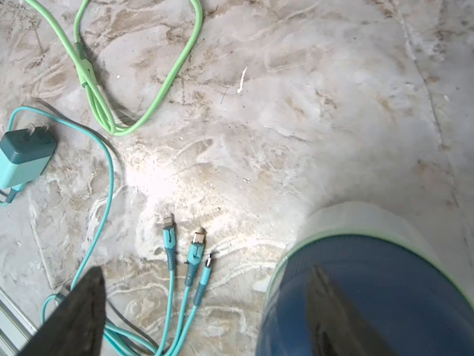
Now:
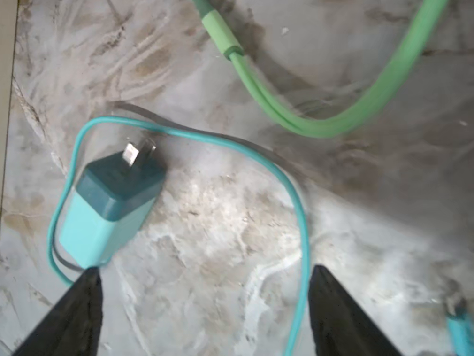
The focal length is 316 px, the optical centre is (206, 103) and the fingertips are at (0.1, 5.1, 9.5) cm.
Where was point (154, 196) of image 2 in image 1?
[48, 155]
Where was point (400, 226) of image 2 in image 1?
[155, 185]
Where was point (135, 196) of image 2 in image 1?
[32, 152]
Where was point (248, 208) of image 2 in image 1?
[94, 168]
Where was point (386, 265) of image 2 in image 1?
[148, 204]
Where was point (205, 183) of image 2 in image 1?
[76, 152]
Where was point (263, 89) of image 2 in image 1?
[103, 105]
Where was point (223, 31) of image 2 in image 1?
[85, 71]
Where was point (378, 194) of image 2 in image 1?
[147, 168]
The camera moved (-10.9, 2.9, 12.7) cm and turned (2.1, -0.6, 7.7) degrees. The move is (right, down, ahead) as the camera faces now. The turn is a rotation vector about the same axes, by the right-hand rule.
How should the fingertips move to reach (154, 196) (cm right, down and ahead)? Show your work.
Same point in image 1: (48, 155)
Lens distortion: small
With the camera's turn undone = (48, 155) rotated by (-2.1, 0.6, -7.7) degrees = (60, 187)
Disparity in x = 60 - 154 = -94 px
Pixels from centre = 60 - 206 = -146 px
Depth = (focal length · move right - pixels from centre · move ahead) / disparity = (316 · (-10.9) - (-146) · 12.7) / (-94) = (-3444.4 - (-1854.2)) / (-94) = -1590.2 / (-94) = 16.9 cm
Right of the camera ≈ -2.8 cm
Down from the camera ≈ 4.7 cm
From the fingertips = (right, down, depth) - fingertips = (-2.8, 4.7, 16.9) - (0.1, 5.1, 9.5) = (-2.9, -0.4, 7.4) cm
If I closed now, would that point be between the fingertips? no
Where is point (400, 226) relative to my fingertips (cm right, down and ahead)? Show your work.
Same point in image 1: (155, 185)
Lens distortion: small
With the camera's turn undone = (155, 185) rotated by (-2.1, 0.6, -7.7) degrees = (170, 203)
Disparity in x = 170 - 400 = -230 px
Pixels from centre = 170 - 206 = -36 px
Depth = (focal length · move right - pixels from centre · move ahead) / disparity = (316 · (-10.9) - (-36) · 12.7) / (-230) = (-3444.4 - (-457.2)) / (-230) = -2987.2 / (-230) = 13.0 cm
Right of the camera ≈ 8.0 cm
Down from the camera ≈ 4.7 cm
From the fingertips = (right, down, depth) - fingertips = (8.0, 4.7, 13.0) - (0.1, 5.1, 9.5) = (7.9, -0.4, 3.5) cm
If I closed now, would that point be between the fingertips? no
